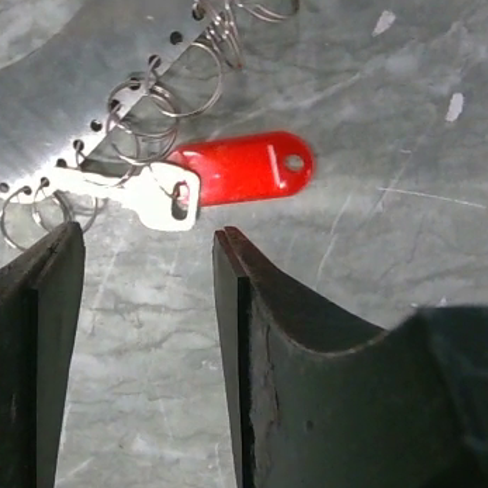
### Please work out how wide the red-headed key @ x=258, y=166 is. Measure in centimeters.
2.1 centimeters

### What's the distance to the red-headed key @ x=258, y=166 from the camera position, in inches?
6.9 inches

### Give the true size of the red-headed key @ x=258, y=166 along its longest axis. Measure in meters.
0.036 meters

